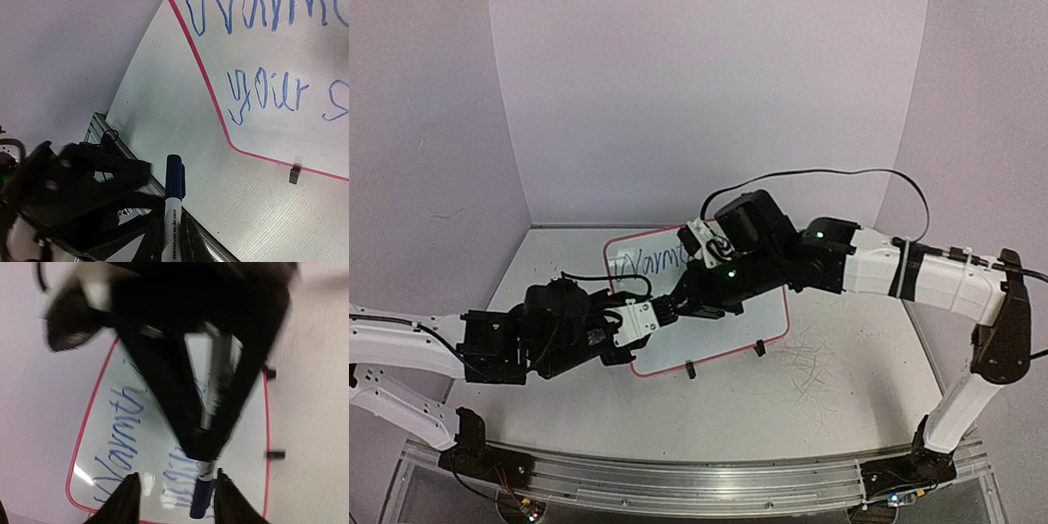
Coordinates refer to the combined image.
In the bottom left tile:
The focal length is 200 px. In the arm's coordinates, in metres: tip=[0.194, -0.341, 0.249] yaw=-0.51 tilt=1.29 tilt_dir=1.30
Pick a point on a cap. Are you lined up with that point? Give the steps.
Cap: pixel (201, 498)
Spot straight below the gripper: (196, 486)
Error right in the image ~ -0.001 m
Error up in the image ~ -0.006 m
Image right, in the arm's axes = (cos(yaw), sin(yaw)) = (cos(-0.51), sin(-0.51)) = (0.873, -0.488)
Image up, in the arm's axes = (-sin(yaw), cos(yaw)) = (0.488, 0.873)
Move = error right * image right + error up * image up = -0.001 * (0.873, -0.488) + (-0.006) * (0.488, 0.873) = (-0.004, -0.005) m
New position = tip + move = (0.194, -0.341) + (-0.004, -0.005) = (0.190, -0.346) m
Length of the move = sqrt((-0.004)**2 + (-0.005)**2) = 0.006 m
Lined up (within 0.02 m)? 0.006 < 0.02, so yes
